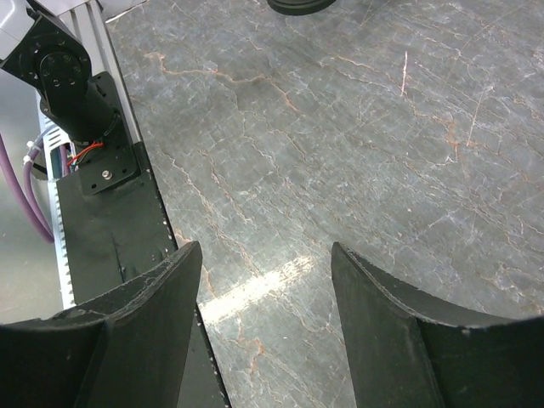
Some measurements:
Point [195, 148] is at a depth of 0.394 m.
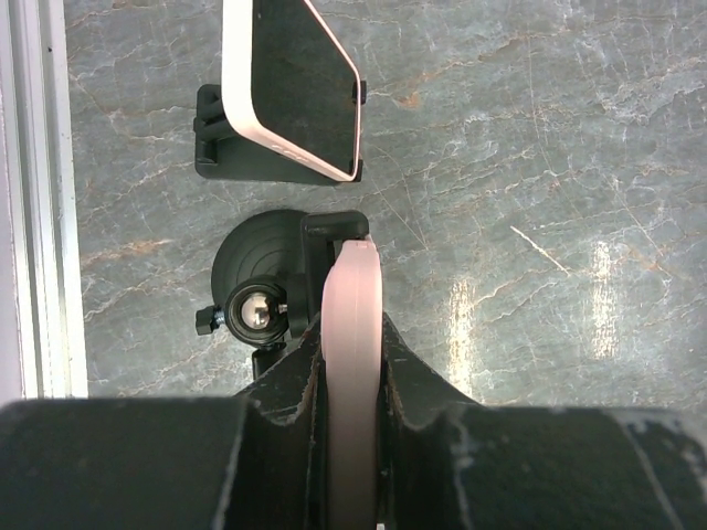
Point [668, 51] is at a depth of 0.370 m.
